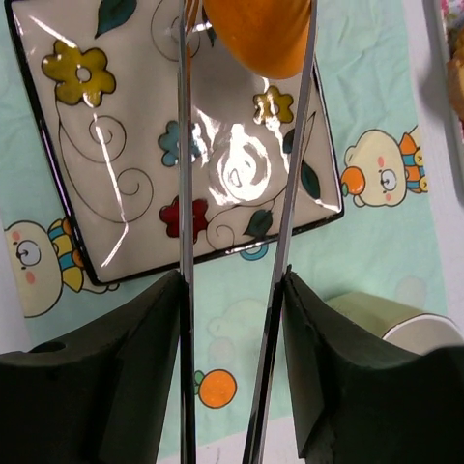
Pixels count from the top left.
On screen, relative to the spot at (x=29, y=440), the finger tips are higher.
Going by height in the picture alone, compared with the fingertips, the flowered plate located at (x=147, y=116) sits higher.
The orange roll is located 13.6 centimetres from the end effector's fingertips.
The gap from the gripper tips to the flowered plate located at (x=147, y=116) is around 19.0 centimetres.
